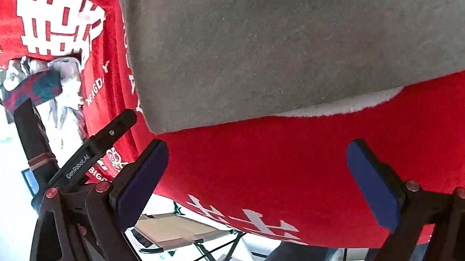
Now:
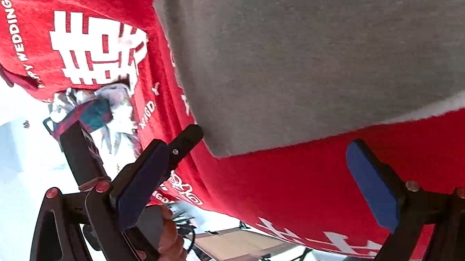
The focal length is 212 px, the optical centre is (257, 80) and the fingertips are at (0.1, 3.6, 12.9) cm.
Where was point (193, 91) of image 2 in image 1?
[140, 74]
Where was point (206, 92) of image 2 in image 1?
[151, 77]
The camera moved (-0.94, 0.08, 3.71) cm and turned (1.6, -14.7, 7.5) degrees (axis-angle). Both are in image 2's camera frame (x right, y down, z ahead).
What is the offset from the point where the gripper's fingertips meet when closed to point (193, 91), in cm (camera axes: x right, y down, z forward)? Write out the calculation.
Match in image 1: (140, 74)
Lens distortion: too large to triangulate
Depth ≈ 20.9 cm
Right of the camera = (x − centre x) × depth ÷ focal length = (193 − 257) × 20.9 ÷ 212 = -6.3 cm
Down from the camera = (y − centre y) × depth ÷ focal length = (91 − 80) × 20.9 ÷ 212 = 1.1 cm
From the fingertips = (right, down, depth) − fingertips = (-6.3, 1.1, 20.9) − (0.1, 3.6, 12.9) = (-6.4, -2.5, 8.0) cm
Between the fingers? no
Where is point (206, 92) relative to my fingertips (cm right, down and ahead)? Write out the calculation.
Match in image 1: (151, 77)
Lens distortion: too large to triangulate
Depth ≈ 19.9 cm
Right of the camera = (x − centre x) × depth ÷ focal length = (206 − 257) × 19.9 ÷ 212 = -4.8 cm
Down from the camera = (y − centre y) × depth ÷ focal length = (92 − 80) × 19.9 ÷ 212 = 1.1 cm
From the fingertips = (right, down, depth) − fingertips = (-4.8, 1.1, 19.9) − (0.1, 3.6, 12.9) = (-4.9, -2.5, 7.0) cm
Between the fingers? no
